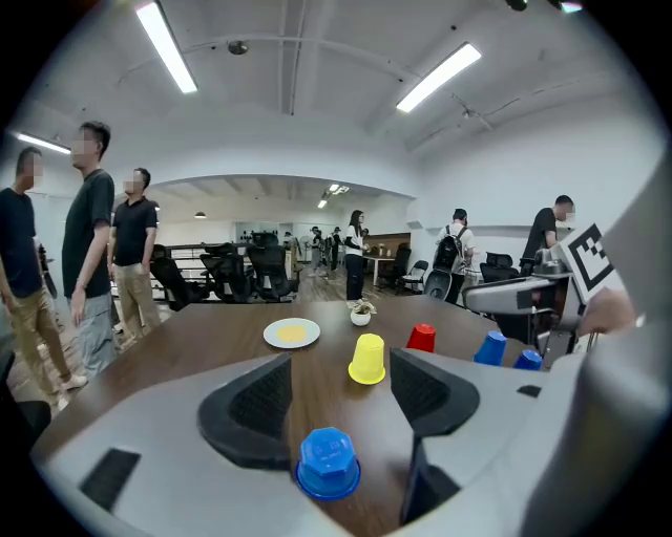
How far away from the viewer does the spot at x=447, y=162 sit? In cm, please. Looks like 221.3 cm.
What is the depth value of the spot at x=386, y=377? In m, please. Approximately 0.274 m.
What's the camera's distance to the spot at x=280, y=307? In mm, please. 594 mm from the camera.
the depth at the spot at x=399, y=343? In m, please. Close to 0.391 m.
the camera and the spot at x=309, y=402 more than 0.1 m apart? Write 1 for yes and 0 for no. 1
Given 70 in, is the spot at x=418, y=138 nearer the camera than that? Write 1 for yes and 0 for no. 0
